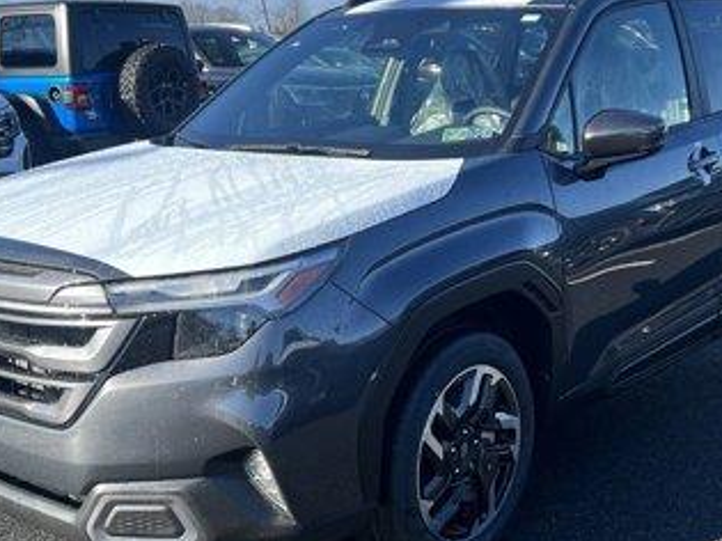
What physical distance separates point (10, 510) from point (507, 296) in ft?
5.22

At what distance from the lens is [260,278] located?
114 inches

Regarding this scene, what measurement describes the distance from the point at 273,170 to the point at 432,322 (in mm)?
828

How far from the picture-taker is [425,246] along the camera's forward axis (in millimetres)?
3189

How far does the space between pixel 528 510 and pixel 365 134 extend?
1437mm

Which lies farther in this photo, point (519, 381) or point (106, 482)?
point (519, 381)

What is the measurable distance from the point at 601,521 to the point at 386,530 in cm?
98

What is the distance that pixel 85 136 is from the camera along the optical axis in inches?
415

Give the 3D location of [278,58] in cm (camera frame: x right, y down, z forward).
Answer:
(-34, -88, 476)

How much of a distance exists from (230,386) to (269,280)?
285 mm

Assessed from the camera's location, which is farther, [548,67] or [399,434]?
[548,67]

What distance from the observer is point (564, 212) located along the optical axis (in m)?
3.66

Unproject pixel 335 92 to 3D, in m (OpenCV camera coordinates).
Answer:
(-0.09, -0.67, 4.29)

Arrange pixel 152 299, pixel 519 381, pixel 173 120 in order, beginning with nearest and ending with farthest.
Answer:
pixel 152 299 → pixel 519 381 → pixel 173 120

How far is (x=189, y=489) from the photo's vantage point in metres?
2.88

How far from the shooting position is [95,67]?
35.0 feet

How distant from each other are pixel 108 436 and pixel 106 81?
828 cm

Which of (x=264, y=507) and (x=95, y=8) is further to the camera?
(x=95, y=8)

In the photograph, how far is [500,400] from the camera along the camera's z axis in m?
3.58

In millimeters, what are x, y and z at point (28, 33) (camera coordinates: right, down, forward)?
(-3121, -2229, 10804)

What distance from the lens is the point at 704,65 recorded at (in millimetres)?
4585

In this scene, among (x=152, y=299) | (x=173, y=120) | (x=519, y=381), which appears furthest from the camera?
(x=173, y=120)

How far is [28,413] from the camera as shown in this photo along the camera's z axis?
9.96 ft
